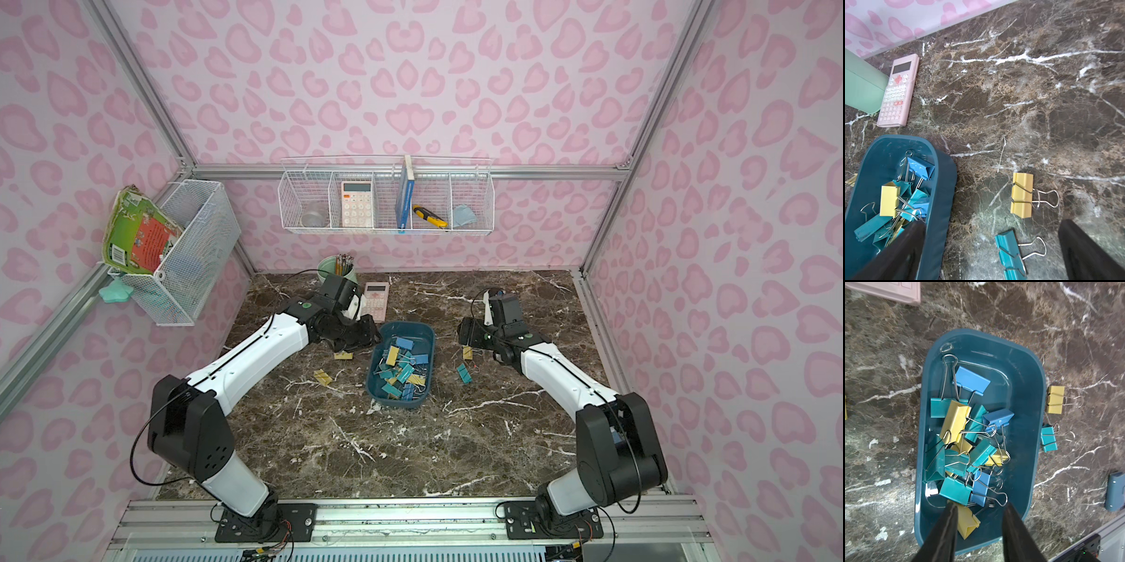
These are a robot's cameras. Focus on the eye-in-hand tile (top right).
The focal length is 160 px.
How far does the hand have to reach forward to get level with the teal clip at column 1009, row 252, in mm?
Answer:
Close to 50 millimeters.
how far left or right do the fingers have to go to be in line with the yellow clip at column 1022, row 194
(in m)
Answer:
Best guess: 0.040 meters to the right.
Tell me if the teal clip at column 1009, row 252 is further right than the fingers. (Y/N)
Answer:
Y
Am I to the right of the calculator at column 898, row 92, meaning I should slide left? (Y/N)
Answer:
Y
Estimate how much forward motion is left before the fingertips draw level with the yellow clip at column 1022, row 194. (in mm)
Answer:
86 millimeters forward.
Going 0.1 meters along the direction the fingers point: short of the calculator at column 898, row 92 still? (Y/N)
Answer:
Y
